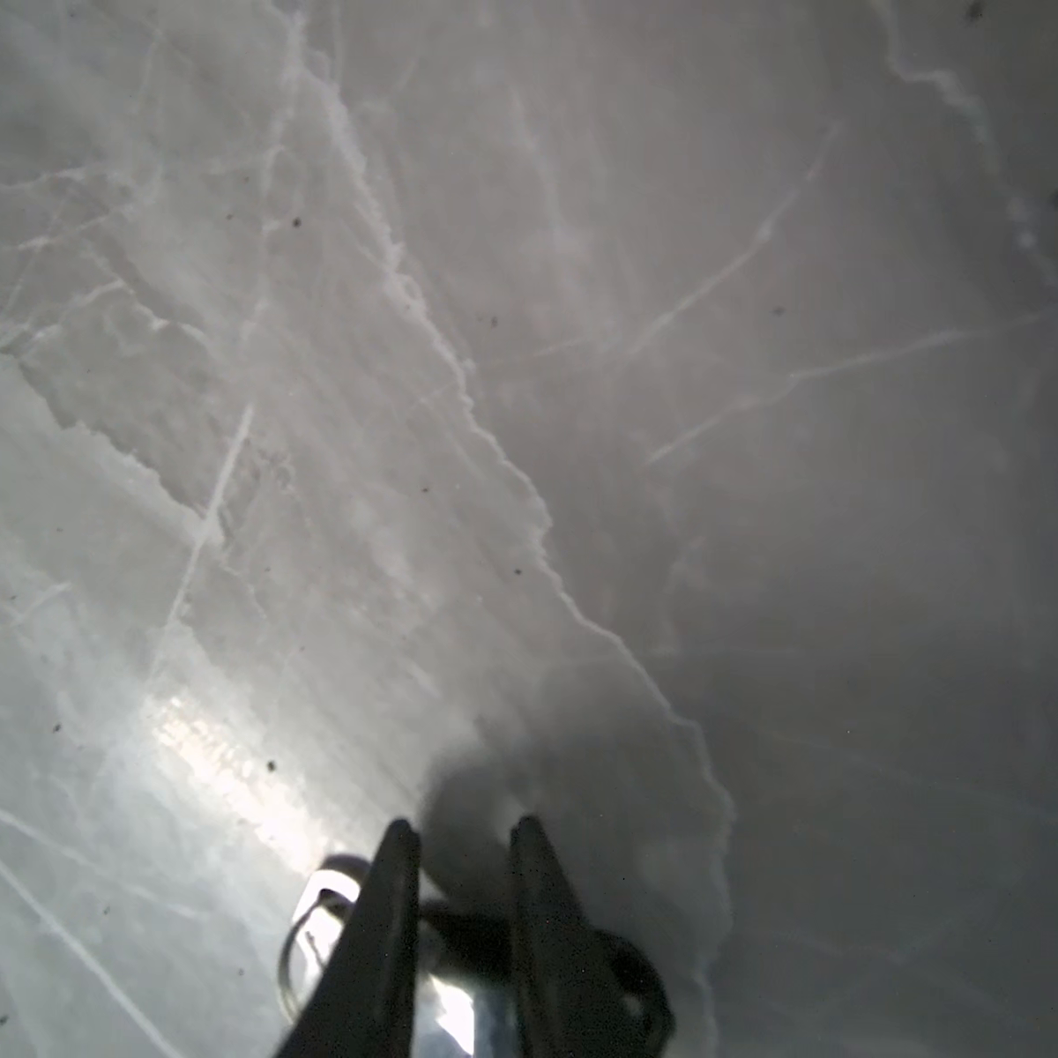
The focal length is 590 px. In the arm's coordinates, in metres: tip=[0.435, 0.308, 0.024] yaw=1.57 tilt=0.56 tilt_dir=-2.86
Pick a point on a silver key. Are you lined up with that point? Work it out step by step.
Silver key: pixel (444, 1008)
Where the gripper would land: (458, 834)
Error right in the picture ≈ -0.002 m
Error up in the picture ≈ -0.024 m
Picture right, in the arm's axes = (cos(yaw), sin(yaw)) = (cos(1.57), sin(1.57)) = (0.001, 1.000)
Picture up, in the arm's axes = (-sin(yaw), cos(yaw)) = (-1.000, 0.001)
Move = error right · picture right + error up · picture up = -0.002 · (0.001, 1.000) + (-0.024) · (-1.000, 0.001) = (0.024, -0.002) m
Target = tip + move = (0.435, 0.308) + (0.024, -0.002) = (0.459, 0.306) m
Length of the move = √(0.024² + (-0.002)²) = 0.024 m
Lined up (within 0.02 m)? 0.024 ≥ 0.02, so no
